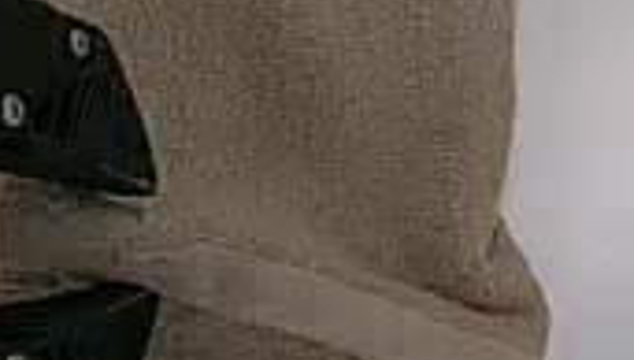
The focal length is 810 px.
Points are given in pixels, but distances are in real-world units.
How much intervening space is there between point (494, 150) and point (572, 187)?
60mm

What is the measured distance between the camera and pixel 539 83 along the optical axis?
316mm

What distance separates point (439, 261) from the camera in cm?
24.7

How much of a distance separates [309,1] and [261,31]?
0.019 meters

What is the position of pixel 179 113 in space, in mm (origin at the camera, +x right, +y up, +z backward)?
(-40, 20, -254)

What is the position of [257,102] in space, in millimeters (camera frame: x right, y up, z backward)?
(-18, 24, -258)

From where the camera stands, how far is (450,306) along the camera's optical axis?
24.0 cm

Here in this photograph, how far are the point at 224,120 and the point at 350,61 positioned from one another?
45 mm

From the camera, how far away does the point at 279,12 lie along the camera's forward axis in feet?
0.868

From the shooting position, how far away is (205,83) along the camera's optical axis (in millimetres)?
257

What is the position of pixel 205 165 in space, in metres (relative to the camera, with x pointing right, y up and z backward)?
(-0.032, 0.004, -0.250)

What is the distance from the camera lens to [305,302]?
0.224 meters

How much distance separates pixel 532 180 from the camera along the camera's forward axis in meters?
0.300

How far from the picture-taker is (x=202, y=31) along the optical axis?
0.855ft

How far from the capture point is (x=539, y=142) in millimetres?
307

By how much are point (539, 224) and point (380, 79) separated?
0.277ft
